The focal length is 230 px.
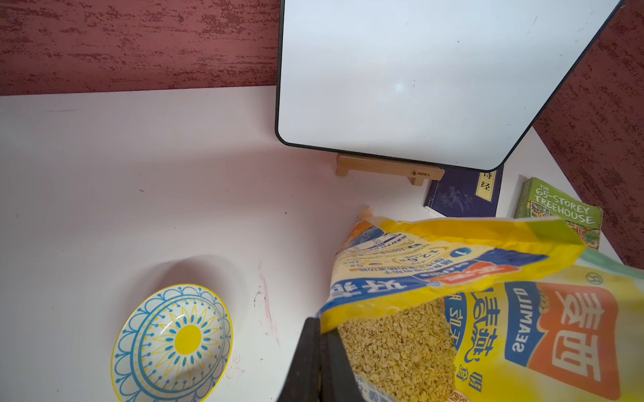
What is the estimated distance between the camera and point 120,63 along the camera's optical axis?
39.7cm

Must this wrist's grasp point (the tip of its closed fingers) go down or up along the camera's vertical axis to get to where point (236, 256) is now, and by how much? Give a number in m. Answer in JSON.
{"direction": "down", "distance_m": 0.032}

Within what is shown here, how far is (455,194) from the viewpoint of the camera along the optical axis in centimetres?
44.7

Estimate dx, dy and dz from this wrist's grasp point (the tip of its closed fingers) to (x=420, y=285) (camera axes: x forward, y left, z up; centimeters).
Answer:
(1.6, -4.9, 1.1)

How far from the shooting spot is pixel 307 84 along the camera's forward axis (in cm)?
31.8

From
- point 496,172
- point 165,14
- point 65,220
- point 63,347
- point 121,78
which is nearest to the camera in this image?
point 63,347

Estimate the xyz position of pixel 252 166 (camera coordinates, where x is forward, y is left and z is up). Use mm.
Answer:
(405, 122, 55)

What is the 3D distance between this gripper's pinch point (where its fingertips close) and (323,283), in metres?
0.27

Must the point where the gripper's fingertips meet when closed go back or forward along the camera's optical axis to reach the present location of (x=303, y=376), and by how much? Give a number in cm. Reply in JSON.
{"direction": "back", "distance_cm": 3.1}

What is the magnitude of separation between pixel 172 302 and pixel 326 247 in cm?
21.9

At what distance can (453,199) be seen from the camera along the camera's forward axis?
0.44 meters

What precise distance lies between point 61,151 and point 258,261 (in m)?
0.36

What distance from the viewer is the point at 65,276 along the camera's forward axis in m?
0.30

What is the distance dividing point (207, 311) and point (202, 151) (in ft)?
0.81

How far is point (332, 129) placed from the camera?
0.36 m

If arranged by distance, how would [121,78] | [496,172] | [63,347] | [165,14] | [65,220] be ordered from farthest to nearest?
[496,172] > [121,78] > [165,14] > [65,220] > [63,347]

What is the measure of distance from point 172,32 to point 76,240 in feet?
1.09

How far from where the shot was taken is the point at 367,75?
31.6 centimetres

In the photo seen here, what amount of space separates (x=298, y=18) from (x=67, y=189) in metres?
0.41

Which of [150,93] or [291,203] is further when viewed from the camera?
[150,93]

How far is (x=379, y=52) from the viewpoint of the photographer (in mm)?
299

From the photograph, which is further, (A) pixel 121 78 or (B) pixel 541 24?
(A) pixel 121 78

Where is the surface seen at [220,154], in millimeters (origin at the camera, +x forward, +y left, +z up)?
(404, 177, 75)

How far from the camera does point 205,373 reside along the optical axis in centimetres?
26.9

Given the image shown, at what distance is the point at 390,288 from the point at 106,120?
52.1 cm

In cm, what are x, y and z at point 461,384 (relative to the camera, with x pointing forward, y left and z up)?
(22.7, -14.2, -17.5)

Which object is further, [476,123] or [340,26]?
[476,123]
